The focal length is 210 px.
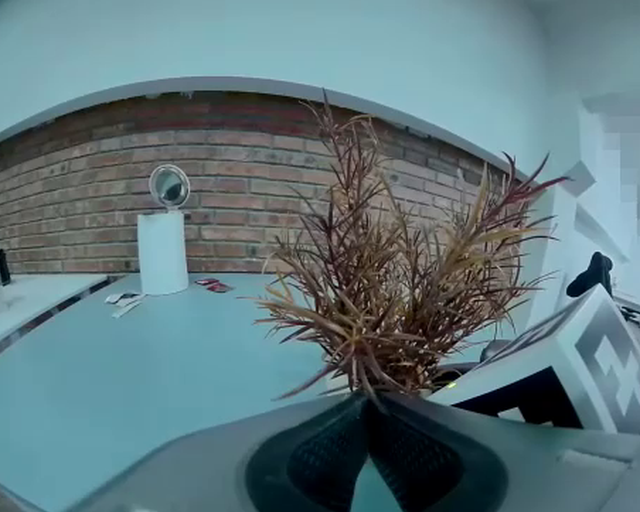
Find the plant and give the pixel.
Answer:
(397, 287)

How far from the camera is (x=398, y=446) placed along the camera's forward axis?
0.063 meters

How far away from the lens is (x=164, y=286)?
53.0cm

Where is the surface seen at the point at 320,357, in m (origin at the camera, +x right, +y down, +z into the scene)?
(-0.003, 0.154, 0.304)

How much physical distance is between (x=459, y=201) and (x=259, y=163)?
88.3 cm

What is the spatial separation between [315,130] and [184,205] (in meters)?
0.531

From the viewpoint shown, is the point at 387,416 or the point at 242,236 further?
the point at 242,236

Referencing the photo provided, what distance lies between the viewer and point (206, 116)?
2.283 feet

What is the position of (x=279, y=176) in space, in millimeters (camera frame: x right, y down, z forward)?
(-148, -286, 770)

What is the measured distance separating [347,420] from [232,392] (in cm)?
21.4

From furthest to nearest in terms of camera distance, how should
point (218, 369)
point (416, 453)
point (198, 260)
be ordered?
1. point (198, 260)
2. point (218, 369)
3. point (416, 453)

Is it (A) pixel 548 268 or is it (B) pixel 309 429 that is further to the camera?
(A) pixel 548 268

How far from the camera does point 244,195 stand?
0.761m

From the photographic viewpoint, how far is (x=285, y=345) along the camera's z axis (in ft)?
1.096

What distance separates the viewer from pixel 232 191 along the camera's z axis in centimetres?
75.3

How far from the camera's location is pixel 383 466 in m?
0.072

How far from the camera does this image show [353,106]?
71.7cm

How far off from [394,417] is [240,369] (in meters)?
0.261
